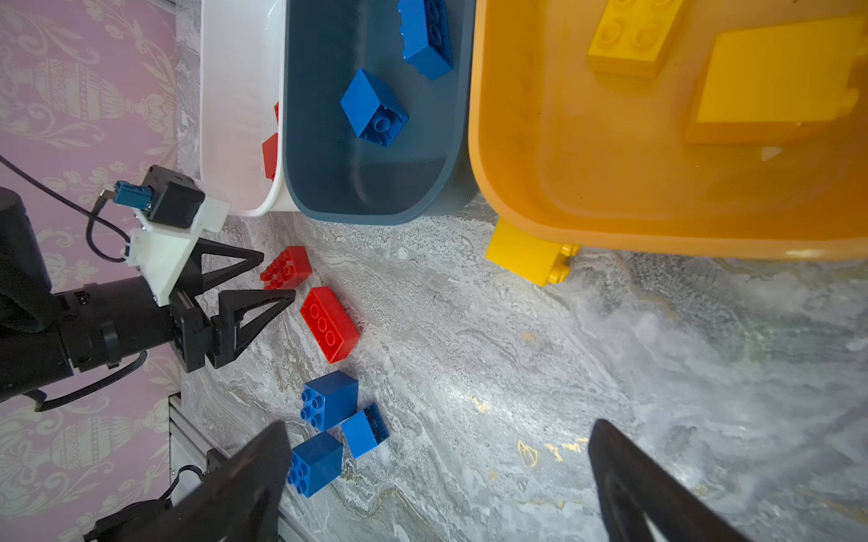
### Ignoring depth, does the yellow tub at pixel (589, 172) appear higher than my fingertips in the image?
yes

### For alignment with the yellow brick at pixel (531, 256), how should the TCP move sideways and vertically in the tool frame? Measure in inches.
2.1 right, then 0.6 up

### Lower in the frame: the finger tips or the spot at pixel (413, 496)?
the spot at pixel (413, 496)

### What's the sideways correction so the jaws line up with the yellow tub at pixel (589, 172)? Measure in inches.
3.5 right

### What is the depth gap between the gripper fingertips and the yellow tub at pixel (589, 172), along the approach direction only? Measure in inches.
4.6

